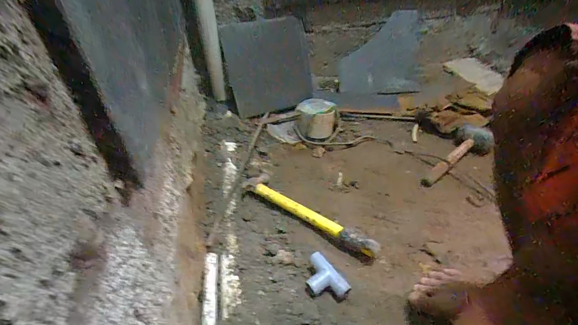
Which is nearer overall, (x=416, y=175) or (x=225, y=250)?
(x=225, y=250)

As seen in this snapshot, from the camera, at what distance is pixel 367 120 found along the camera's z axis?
37.50 inches

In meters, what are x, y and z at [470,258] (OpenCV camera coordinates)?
(0.334, 0.178, 0.560)

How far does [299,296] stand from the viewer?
21.19 inches

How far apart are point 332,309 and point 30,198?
1.542 feet

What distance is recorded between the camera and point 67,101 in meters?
0.241

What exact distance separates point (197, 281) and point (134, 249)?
24.2 cm

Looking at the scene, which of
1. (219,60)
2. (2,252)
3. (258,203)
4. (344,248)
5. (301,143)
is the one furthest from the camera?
(301,143)

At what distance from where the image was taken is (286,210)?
69.8 centimetres

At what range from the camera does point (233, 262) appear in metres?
0.602

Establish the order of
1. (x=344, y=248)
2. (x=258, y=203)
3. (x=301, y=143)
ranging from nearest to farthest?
(x=344, y=248) → (x=258, y=203) → (x=301, y=143)

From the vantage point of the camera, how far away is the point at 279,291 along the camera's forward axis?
54.8 centimetres

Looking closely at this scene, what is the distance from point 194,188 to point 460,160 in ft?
2.196

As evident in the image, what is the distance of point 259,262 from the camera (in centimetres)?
59.6

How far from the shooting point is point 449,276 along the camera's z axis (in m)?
0.541

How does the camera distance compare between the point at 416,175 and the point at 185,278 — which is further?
the point at 416,175

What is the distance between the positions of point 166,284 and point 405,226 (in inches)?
19.35

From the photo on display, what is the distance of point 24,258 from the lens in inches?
6.59

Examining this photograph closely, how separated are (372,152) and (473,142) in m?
0.259

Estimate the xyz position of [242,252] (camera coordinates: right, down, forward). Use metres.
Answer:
(-0.096, 0.183, 0.621)

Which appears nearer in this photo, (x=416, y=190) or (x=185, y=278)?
(x=185, y=278)

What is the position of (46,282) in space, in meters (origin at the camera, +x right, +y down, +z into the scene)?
(-0.144, 0.071, 0.180)

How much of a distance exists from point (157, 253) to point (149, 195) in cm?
8.0
